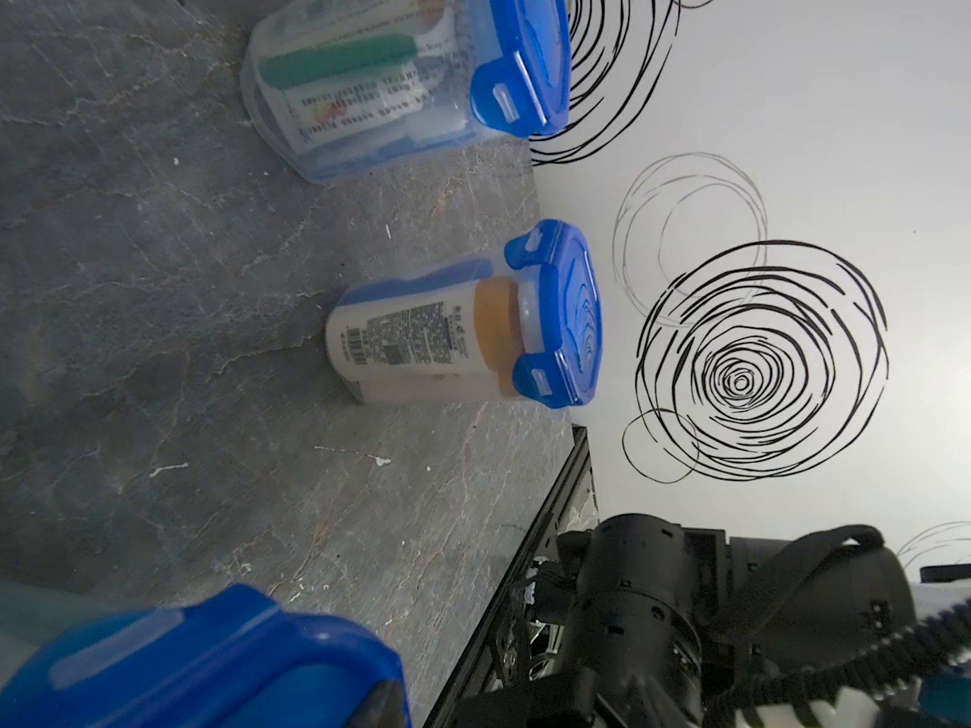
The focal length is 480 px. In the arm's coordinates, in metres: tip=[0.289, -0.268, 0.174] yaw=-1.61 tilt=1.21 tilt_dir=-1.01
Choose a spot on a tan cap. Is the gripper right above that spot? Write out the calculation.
Tan cap: at (496, 327)
Spot straight below the gripper: (67, 597)
Error right in the picture ≈ 0.111 m
Error up in the picture ≈ 0.104 m
Picture right, in the arm's axes = (cos(yaw), sin(yaw)) = (cos(-1.61), sin(-1.61)) = (-0.039, -0.999)
Picture up, in the arm's axes = (-sin(yaw), cos(yaw)) = (0.999, -0.039)
Move = error right * picture right + error up * picture up = 0.111 * (-0.039, -0.999) + 0.104 * (0.999, -0.039) = (0.100, -0.115) m
Goal = tip + move = (0.289, -0.268) + (0.100, -0.115) = (0.389, -0.383) m
Length of the move = sqrt(0.100^2 + (-0.115)^2) = 0.152 m
Lined up (within 0.02 m)? 0.152 >= 0.02, so no
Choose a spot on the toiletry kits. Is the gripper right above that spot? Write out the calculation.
Toiletry kits: at (365, 102)
Spot straight below the gripper: (67, 597)
Error right in the picture ≈ 0.068 m
Error up in the picture ≈ 0.197 m
Picture right, in the arm's axes = (cos(yaw), sin(yaw)) = (cos(-1.61), sin(-1.61)) = (-0.039, -0.999)
Picture up, in the arm's axes = (-sin(yaw), cos(yaw)) = (0.999, -0.039)
Move = error right * picture right + error up * picture up = 0.068 * (-0.039, -0.999) + 0.197 * (0.999, -0.039) = (0.194, -0.076) m
Goal = tip + move = (0.289, -0.268) + (0.194, -0.076) = (0.483, -0.344) m
Length of the move = sqrt(0.194^2 + (-0.076)^2) = 0.208 m
Lined up (within 0.02 m)? 0.208 >= 0.02, so no
